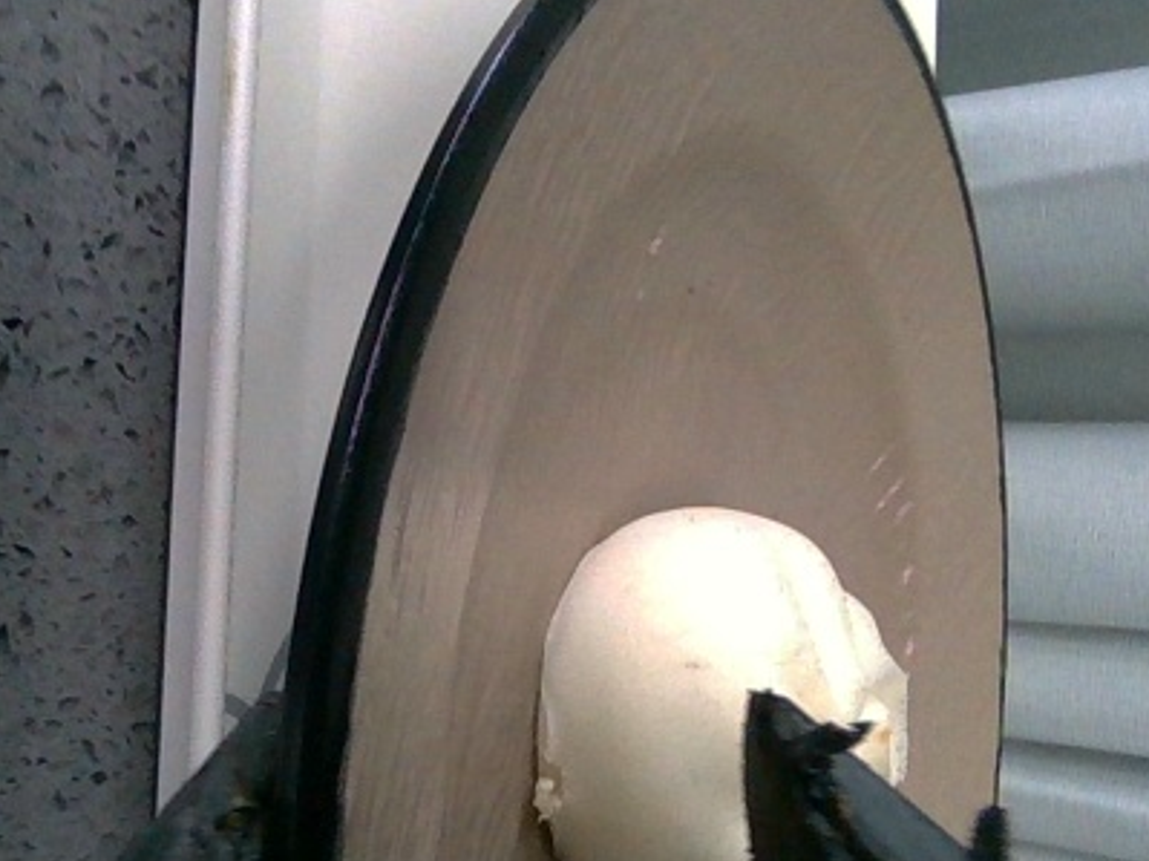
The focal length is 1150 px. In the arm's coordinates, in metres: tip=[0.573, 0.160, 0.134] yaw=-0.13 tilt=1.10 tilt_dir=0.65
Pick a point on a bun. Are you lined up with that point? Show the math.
Bun: at (686, 689)
Where the gripper would land if lowered straight down: (173, 707)
Offset right in the picture: about 0.039 m
Offset up in the picture: about 0.002 m
Picture right, in the arm's axes = (cos(yaw), sin(yaw)) = (cos(-0.13), sin(-0.13)) = (0.992, -0.130)
Picture up, in the arm's axes = (-sin(yaw), cos(yaw)) = (0.130, 0.992)
Move = offset right * picture right + offset up * picture up = 0.039 * (0.992, -0.130) + 0.002 * (0.130, 0.992) = (0.039, -0.003) m
Target = tip + move = (0.573, 0.160) + (0.039, -0.003) = (0.612, 0.157) m
Distance to move = sqrt(0.039^2 + (-0.003)^2) = 0.039 m
Lined up (within 0.02 m)? 0.039 >= 0.02, so no
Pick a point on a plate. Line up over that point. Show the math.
Plate: at (701, 257)
Where the gripper would land if lowered straight down: (173, 707)
Offset right in the picture: about 0.065 m
Offset up in the picture: about 0.063 m
Picture right, in the arm's axes = (cos(yaw), sin(yaw)) = (cos(-0.13), sin(-0.13)) = (0.992, -0.130)
Picture up, in the arm's axes = (-sin(yaw), cos(yaw)) = (0.130, 0.992)
Move = offset right * picture right + offset up * picture up = 0.065 * (0.992, -0.130) + 0.063 * (0.130, 0.992) = (0.073, 0.054) m
Target = tip + move = (0.573, 0.160) + (0.073, 0.054) = (0.646, 0.214) m
Distance to move = sqrt(0.073^2 + 0.054^2) = 0.091 m
Lined up already (within 0.02 m)? 0.091 >= 0.02, so no
